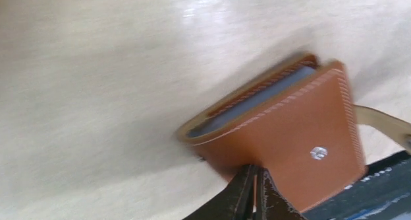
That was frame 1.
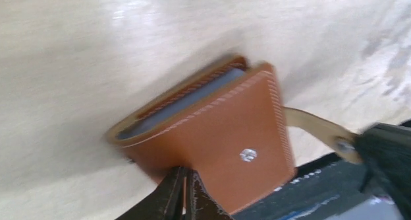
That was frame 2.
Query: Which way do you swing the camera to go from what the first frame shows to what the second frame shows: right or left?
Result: right
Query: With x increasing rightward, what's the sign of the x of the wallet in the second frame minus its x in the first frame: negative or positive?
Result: negative
